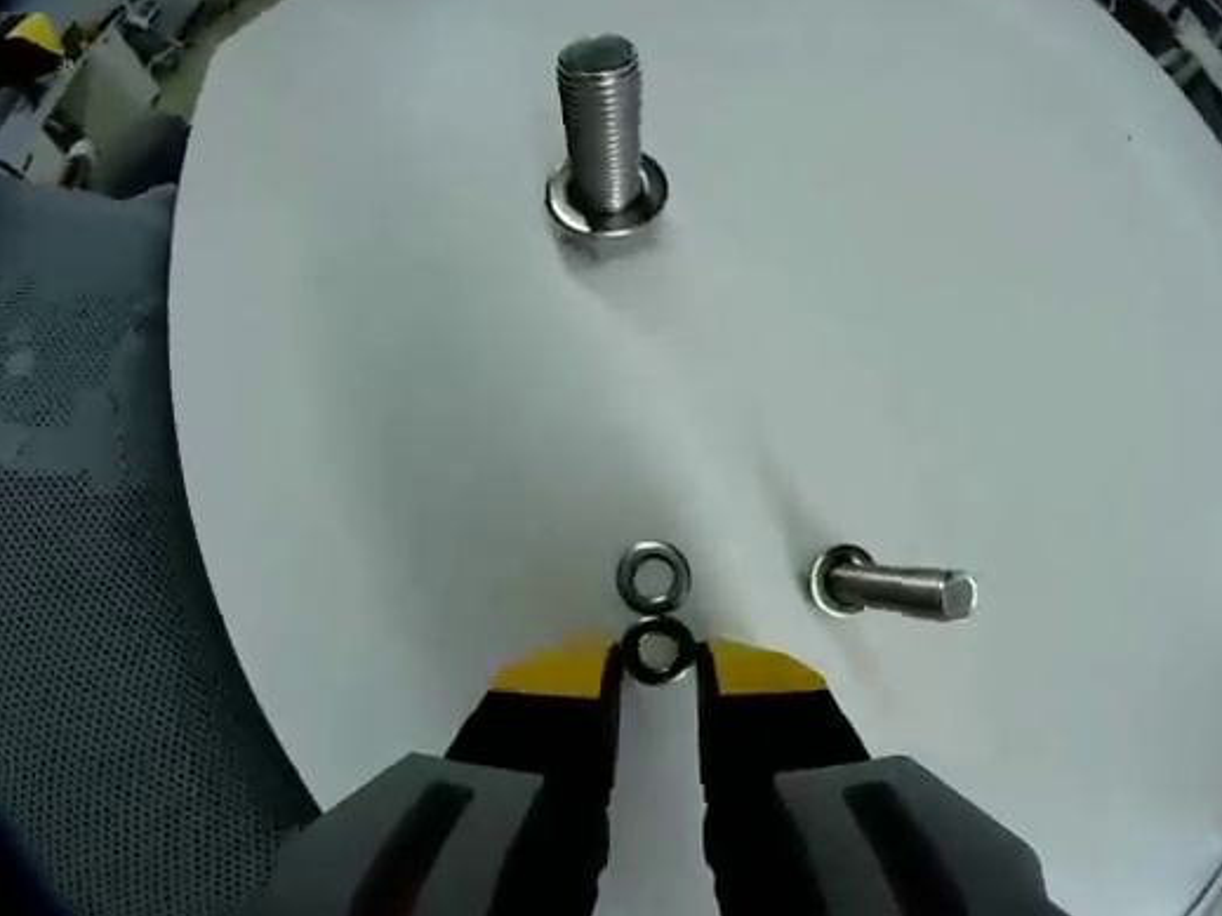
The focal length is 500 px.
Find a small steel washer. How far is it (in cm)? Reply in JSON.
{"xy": [651, 549], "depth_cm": 12.7}
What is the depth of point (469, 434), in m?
0.14
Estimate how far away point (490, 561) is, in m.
0.13
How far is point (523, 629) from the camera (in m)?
0.12
